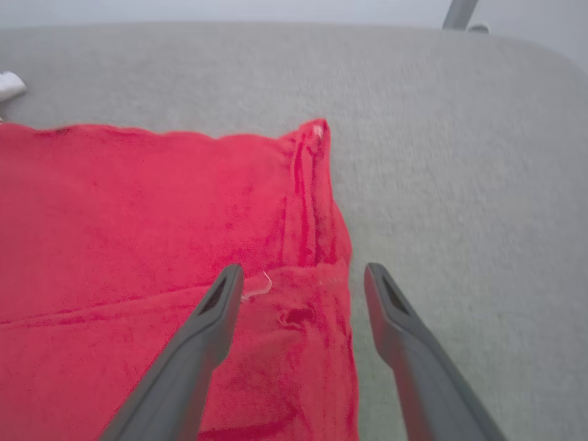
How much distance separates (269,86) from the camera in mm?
264

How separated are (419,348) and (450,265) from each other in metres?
0.14

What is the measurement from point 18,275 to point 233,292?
0.18 m

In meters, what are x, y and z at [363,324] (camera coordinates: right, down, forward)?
(0.040, 0.060, 0.176)

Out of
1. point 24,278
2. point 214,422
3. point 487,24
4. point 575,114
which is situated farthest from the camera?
point 487,24

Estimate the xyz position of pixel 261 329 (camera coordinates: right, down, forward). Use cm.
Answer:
(-1.8, 5.9, 16.5)

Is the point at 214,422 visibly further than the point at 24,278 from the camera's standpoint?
No

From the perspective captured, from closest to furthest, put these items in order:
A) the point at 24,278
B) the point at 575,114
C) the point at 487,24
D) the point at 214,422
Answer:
the point at 214,422 → the point at 24,278 → the point at 575,114 → the point at 487,24

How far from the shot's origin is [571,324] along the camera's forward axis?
181 millimetres

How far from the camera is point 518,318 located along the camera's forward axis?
182 mm

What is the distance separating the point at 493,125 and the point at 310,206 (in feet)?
0.60

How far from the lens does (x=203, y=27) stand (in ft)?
1.03

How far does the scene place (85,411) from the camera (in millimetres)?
154

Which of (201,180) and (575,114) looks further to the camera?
(575,114)

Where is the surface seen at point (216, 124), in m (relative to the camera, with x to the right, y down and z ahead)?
(-0.062, -0.077, 0.241)

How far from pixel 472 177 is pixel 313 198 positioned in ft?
0.41

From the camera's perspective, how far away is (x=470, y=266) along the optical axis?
194 millimetres

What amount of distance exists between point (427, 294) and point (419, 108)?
161 mm

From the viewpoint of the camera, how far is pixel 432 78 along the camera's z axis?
0.28 m

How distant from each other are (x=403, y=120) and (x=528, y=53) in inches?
7.69

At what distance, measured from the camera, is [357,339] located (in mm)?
174

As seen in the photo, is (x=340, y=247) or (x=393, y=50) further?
(x=393, y=50)

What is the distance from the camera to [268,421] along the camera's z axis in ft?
0.50
